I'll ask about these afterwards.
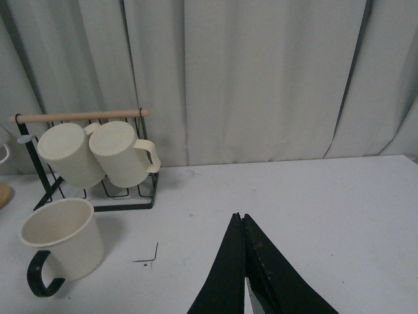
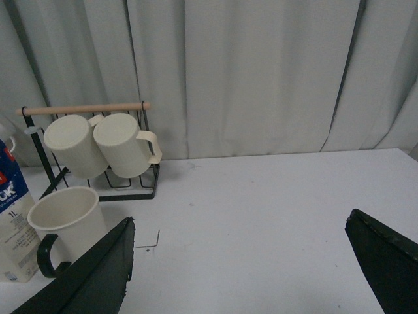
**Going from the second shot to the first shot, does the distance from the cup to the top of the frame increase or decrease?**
increase

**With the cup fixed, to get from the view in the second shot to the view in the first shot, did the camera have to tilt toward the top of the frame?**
yes

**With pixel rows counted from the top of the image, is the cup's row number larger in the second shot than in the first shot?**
no

